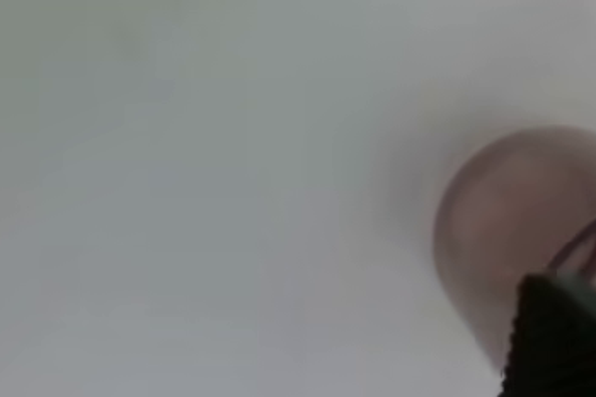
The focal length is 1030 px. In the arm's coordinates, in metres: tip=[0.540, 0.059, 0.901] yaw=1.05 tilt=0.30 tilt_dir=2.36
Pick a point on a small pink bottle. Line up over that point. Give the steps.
Small pink bottle: at (491, 246)
Going straight down, the gripper lands at: (119, 95)
Offset right in the picture ≈ 0.099 m
Offset up in the picture ≈ -0.039 m
Picture right, in the arm's axes = (cos(yaw), sin(yaw)) = (cos(1.05), sin(1.05)) = (0.498, 0.867)
Picture up, in the arm's axes = (-sin(yaw), cos(yaw)) = (-0.867, 0.498)
Move = offset right × picture right + offset up × picture up = 0.099 × (0.498, 0.867) + (-0.039) × (-0.867, 0.498) = (0.083, 0.066) m
New position = tip + move = (0.540, 0.059) + (0.083, 0.066) = (0.623, 0.125) m
Length of the move = √(0.083² + 0.066²) = 0.106 m
Already lined up (within 0.02 m)? 0.106 ≥ 0.02, so no
